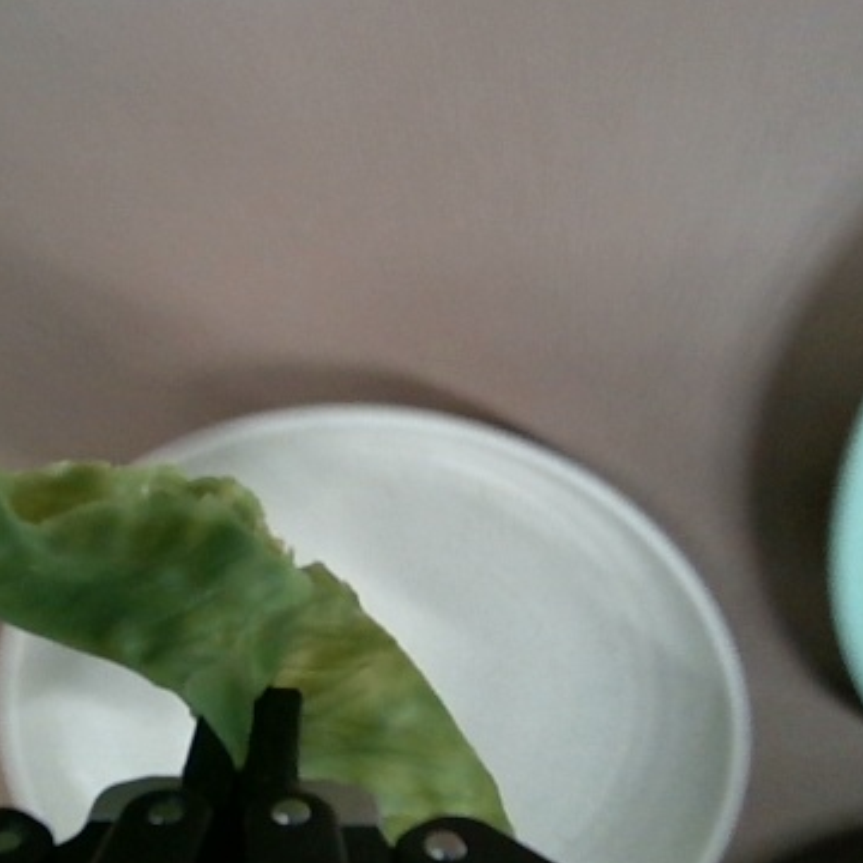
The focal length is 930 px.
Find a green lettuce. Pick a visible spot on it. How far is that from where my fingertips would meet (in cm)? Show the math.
Where the fingertips would meet: at (251, 771), depth ≈ 16.4 cm
Green lettuce: at (149, 566), depth ≈ 14.6 cm
Ahead = object depth − fingertip depth = 14.6 − 16.4 = -1.8 cm
Right of the fingertips ≈ -1.5 cm
Down from the fingertips ≈ -3.9 cm
Straight-line distance = √(ahead² + right² + down²) = √((-1.8)² + (-1.5)² + (-3.9)²) = 4.5 cm
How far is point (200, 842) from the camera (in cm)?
11.2
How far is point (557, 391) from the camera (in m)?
0.234
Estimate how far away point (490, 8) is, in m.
0.208
